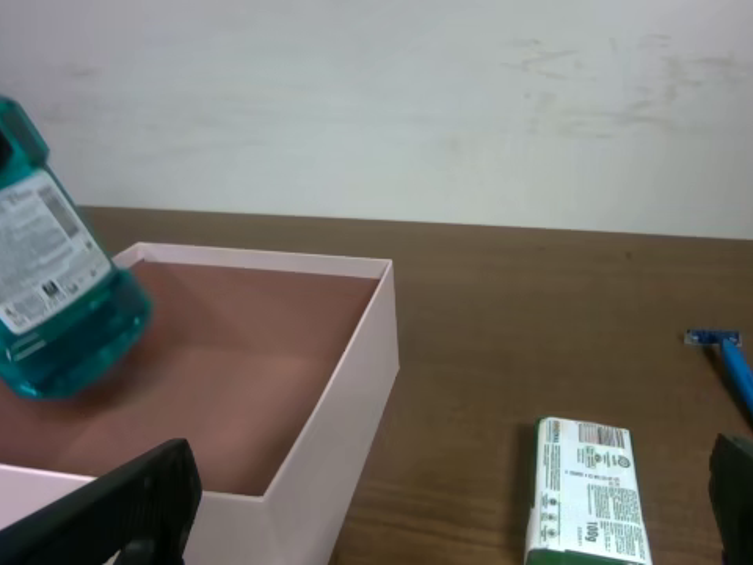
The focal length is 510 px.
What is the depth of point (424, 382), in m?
0.378
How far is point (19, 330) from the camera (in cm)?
22.8
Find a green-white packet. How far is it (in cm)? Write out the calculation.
Pixel: (585, 490)
Opposite edges: (534, 491), (637, 491)
Size in pixels = 637 - 534 = 103 px
True size: about 5.3 cm
Distance from the camera = focal length * true size / size in pixels = 510 * 5.3 / 103 = 26.2 cm
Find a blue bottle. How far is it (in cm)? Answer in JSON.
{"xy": [38, 283], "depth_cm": 23.2}
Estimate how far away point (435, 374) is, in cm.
38.5
